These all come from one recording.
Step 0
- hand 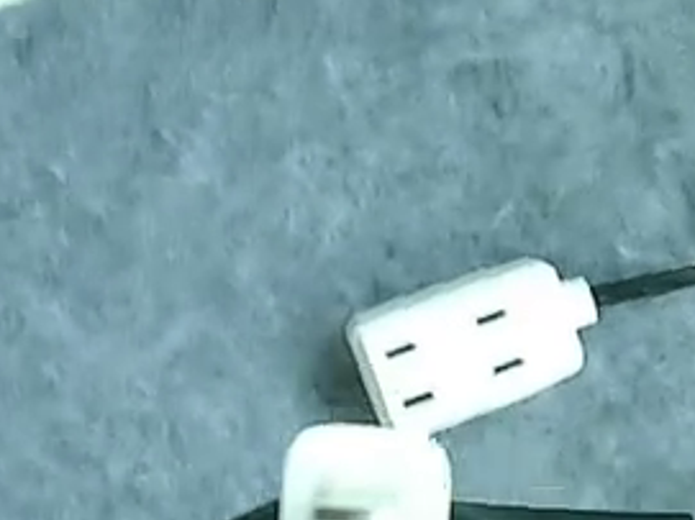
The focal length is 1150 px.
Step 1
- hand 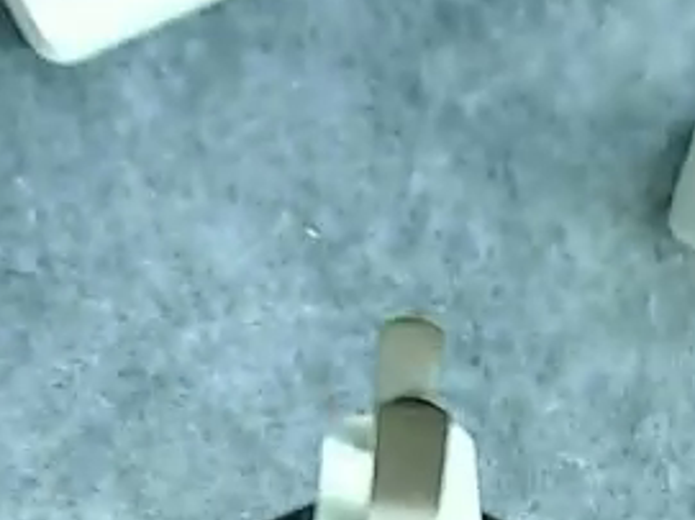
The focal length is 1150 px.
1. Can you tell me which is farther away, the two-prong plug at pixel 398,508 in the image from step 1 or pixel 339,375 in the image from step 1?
For the two-prong plug at pixel 398,508 in the image from step 1 versus pixel 339,375 in the image from step 1, the deeper object is pixel 339,375 in the image from step 1.
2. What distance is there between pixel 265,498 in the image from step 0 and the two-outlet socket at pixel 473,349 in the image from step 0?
Pixel 265,498 in the image from step 0 and the two-outlet socket at pixel 473,349 in the image from step 0 sit about 6.0 centimeters from each other.
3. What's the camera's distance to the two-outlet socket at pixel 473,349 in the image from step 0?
Seen from the camera, the two-outlet socket at pixel 473,349 in the image from step 0 lies at a depth of 25.3 centimeters.
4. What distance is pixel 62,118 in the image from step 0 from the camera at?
The depth of pixel 62,118 in the image from step 0 is 26.3 centimeters.
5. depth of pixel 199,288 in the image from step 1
Pixel 199,288 in the image from step 1 is at a depth of 16.9 centimeters.
